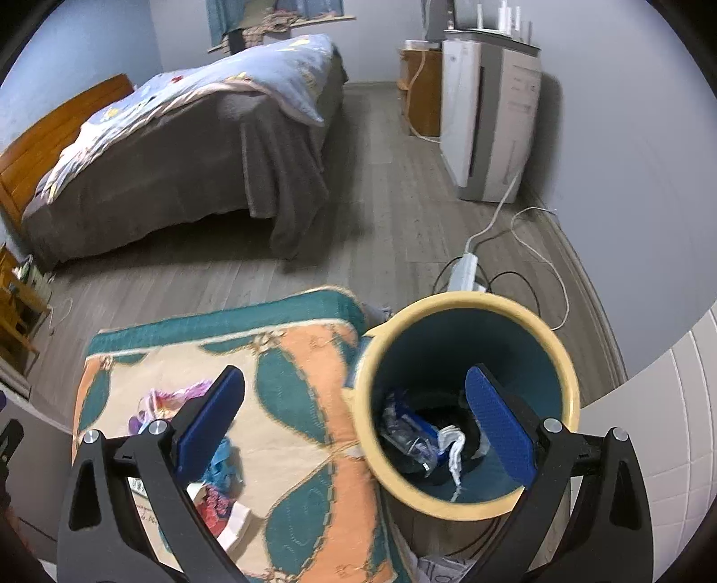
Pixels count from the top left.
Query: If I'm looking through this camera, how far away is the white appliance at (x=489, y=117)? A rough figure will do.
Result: 63 cm
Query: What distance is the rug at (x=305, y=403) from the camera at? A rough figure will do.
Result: 28 cm
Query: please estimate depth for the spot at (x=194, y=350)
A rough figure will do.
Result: 33 cm
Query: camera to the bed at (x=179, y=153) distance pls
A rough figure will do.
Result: 56 cm
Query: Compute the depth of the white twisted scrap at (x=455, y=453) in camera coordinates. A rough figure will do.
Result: 34 cm
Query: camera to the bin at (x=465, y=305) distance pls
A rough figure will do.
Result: 32 cm
